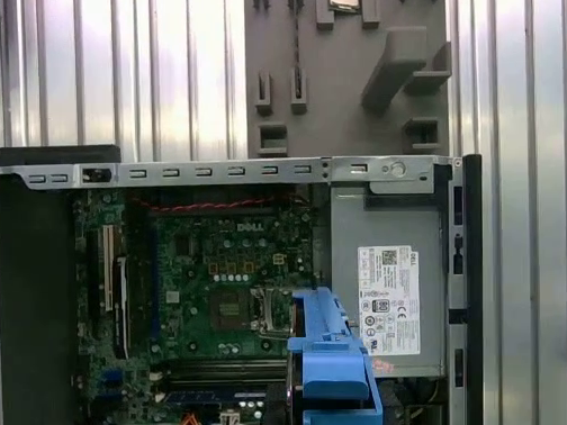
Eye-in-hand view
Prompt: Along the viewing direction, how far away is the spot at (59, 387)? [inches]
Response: Looks like 16.0 in.

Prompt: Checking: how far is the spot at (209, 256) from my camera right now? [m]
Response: Approximately 0.457 m.

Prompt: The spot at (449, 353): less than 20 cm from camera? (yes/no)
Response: No.

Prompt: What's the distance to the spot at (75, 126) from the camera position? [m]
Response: Close to 0.485 m.

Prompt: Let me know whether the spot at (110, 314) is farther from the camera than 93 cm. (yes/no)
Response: No.

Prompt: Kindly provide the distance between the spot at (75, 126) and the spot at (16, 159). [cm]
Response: I'd say 17.2 cm.

